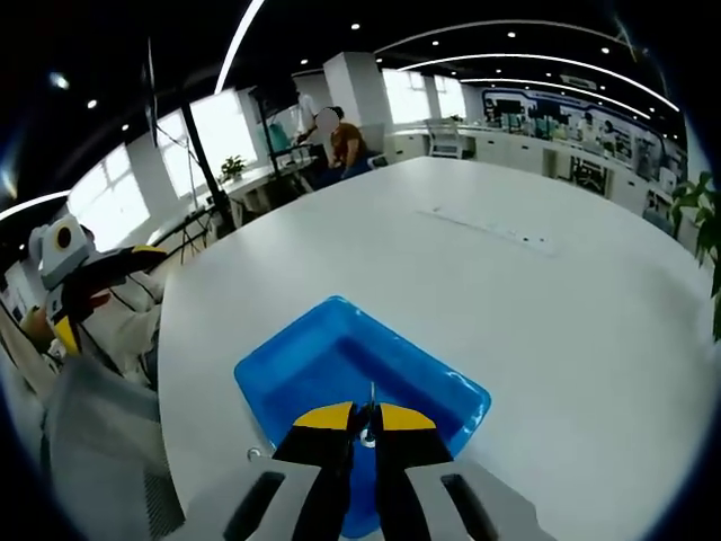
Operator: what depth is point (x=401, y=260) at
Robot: Somewhere near 34.4cm.
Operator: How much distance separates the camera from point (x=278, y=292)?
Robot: I'd estimate 34.2cm.
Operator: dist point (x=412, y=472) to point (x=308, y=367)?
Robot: Around 19.0cm, point to point.
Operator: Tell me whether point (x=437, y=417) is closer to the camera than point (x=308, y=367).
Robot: yes
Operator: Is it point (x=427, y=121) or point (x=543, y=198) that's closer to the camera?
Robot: Point (x=543, y=198) is in front.
